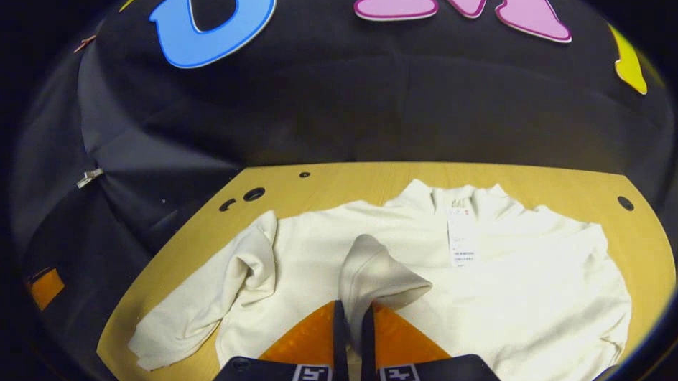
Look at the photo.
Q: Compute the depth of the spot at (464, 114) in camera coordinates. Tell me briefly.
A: Looks like 0.350 m.
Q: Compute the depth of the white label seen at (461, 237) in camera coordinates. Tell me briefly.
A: Looks like 0.275 m.
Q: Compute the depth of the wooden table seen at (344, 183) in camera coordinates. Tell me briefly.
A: Looks like 0.474 m.
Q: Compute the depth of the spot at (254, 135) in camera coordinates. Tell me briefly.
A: Looks like 0.501 m.
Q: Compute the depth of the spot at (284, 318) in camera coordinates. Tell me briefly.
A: Looks like 0.229 m.
